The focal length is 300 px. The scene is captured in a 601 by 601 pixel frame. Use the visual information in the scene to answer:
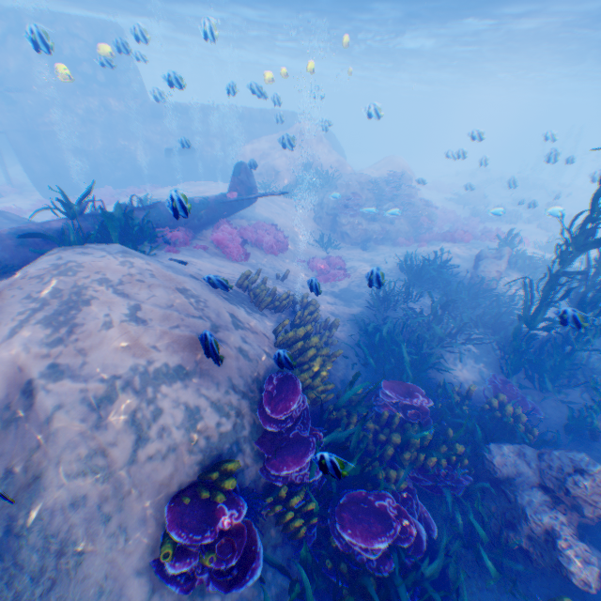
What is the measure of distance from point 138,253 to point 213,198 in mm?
5957

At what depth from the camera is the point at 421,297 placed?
1120 cm

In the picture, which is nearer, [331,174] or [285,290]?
[285,290]

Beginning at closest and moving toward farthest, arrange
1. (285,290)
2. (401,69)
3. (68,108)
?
(285,290) < (68,108) < (401,69)

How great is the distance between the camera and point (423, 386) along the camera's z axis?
8477 mm

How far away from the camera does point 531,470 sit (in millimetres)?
5664

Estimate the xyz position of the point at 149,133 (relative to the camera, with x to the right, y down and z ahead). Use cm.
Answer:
(-1176, -1301, 2345)

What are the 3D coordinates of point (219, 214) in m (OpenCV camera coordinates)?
(-3.19, -3.37, 11.79)

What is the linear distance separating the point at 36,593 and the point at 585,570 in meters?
7.31

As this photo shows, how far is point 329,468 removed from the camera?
10.4 ft

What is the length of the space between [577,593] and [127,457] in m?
7.19

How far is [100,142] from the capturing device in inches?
868

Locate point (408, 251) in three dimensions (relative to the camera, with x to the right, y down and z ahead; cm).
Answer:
(568, -260, 1588)

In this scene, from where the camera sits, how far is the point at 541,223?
2327 centimetres

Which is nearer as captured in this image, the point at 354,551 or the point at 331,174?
the point at 354,551

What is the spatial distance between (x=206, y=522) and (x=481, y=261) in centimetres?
1298

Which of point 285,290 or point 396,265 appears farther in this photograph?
point 396,265

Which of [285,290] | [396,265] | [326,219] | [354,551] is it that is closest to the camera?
[354,551]

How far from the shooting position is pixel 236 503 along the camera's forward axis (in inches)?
154

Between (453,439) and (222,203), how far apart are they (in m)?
10.6

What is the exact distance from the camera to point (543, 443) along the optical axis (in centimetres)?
675

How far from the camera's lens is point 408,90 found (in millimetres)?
62281

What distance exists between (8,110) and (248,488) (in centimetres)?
2849
